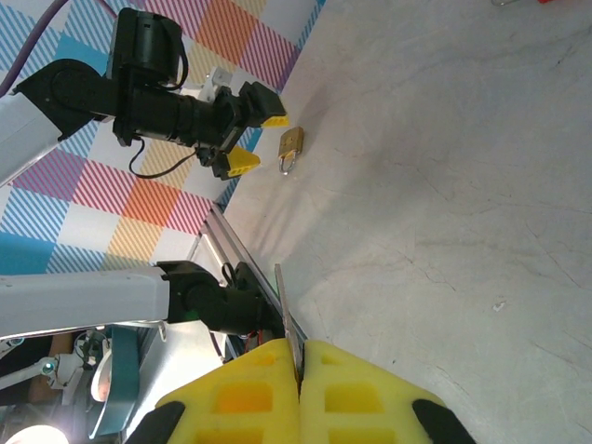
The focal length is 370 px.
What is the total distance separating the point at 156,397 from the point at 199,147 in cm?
54.6

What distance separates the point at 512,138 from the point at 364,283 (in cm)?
19.4

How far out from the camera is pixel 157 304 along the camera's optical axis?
1.359 feet

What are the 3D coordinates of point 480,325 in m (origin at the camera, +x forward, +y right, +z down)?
(0.288, 0.146, 0.082)

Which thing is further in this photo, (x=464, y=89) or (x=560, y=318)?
(x=464, y=89)

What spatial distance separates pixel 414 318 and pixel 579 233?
0.474ft

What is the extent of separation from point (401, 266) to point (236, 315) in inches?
9.01

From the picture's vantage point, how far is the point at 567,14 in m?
0.303

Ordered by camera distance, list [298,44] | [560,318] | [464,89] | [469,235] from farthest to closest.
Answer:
1. [298,44]
2. [464,89]
3. [469,235]
4. [560,318]

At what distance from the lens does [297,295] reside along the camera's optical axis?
1.558 ft

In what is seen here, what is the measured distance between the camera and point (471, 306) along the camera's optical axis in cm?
29.8

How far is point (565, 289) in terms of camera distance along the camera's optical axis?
0.825ft

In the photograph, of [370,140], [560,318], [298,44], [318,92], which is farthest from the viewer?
[298,44]

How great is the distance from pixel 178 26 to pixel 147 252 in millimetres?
488

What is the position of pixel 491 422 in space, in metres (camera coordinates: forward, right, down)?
(0.264, 0.142, 0.146)

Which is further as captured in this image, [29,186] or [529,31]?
[29,186]

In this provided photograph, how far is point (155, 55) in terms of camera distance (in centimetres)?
38.1

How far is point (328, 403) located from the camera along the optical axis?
0.069 metres

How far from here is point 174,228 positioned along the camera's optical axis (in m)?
0.758

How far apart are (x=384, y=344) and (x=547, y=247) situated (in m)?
0.164

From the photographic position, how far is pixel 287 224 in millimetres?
538

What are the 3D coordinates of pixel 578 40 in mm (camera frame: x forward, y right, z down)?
(290, 223, -143)

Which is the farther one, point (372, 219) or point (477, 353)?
point (372, 219)
